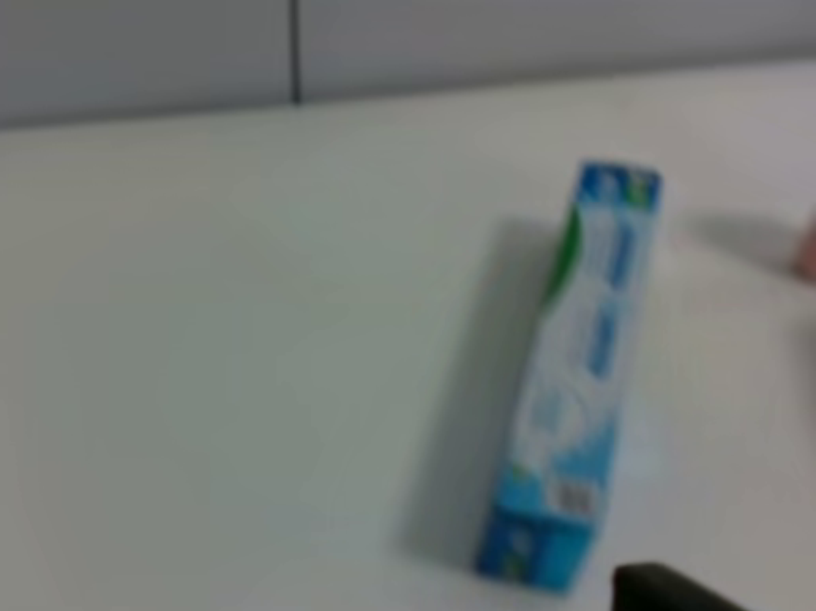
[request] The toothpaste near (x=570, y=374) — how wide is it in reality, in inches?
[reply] Just about 1.6 in.
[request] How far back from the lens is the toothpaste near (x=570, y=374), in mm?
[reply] 403 mm.
